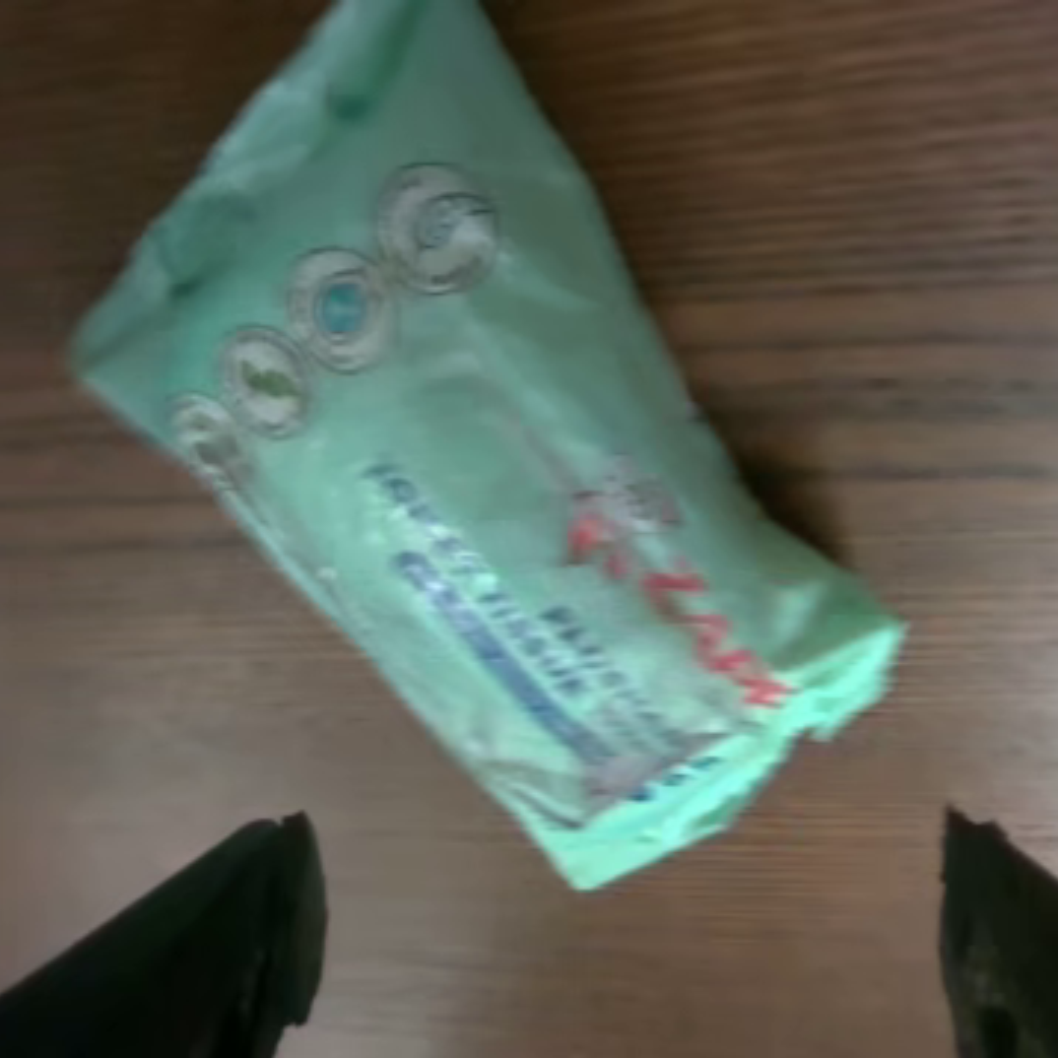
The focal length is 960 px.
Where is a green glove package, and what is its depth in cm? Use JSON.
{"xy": [367, 338], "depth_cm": 11.2}
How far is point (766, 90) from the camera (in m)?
0.120
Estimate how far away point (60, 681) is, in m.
0.191
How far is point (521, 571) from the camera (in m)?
0.120
